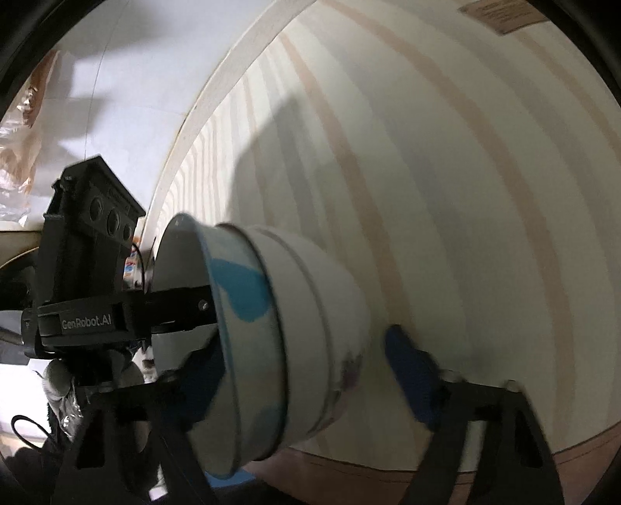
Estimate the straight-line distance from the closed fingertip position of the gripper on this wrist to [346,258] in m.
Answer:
0.053

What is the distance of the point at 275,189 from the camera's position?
0.206 meters

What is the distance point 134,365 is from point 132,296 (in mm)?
80

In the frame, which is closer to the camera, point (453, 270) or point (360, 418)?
point (453, 270)

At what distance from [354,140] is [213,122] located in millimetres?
303

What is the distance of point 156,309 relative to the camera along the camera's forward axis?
0.099m

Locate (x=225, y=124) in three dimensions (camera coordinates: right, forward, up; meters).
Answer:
(-0.123, 0.294, 0.206)

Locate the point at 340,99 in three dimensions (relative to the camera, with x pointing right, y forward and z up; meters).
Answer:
(0.024, 0.155, 0.129)

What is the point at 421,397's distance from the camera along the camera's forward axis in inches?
2.86

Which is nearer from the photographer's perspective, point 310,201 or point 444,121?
point 444,121

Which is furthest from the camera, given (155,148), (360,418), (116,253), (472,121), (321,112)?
(155,148)

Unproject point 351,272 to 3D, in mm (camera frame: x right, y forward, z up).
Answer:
(27, 152, -5)

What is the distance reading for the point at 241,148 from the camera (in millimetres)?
253

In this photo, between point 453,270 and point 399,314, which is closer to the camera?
point 453,270

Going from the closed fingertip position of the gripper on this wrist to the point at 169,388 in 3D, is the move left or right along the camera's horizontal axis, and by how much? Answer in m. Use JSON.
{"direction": "left", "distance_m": 0.052}

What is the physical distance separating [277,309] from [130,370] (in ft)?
0.474

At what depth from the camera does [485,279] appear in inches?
3.74

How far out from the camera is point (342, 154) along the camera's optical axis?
0.510 ft

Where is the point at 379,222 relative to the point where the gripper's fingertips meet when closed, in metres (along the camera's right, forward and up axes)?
(0.041, 0.009, 0.062)

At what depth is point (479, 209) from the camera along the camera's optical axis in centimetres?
9.6

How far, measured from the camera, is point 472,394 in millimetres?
61

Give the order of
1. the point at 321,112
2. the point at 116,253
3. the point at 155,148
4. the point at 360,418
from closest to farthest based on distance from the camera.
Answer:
the point at 116,253
the point at 360,418
the point at 321,112
the point at 155,148

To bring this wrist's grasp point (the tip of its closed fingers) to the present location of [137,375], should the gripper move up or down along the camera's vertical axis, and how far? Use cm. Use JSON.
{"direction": "down", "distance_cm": 4.5}

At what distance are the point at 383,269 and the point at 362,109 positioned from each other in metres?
0.113

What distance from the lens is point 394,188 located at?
5.12 inches

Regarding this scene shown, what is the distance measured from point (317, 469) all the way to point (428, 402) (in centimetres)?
17.5

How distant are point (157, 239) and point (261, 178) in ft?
1.800
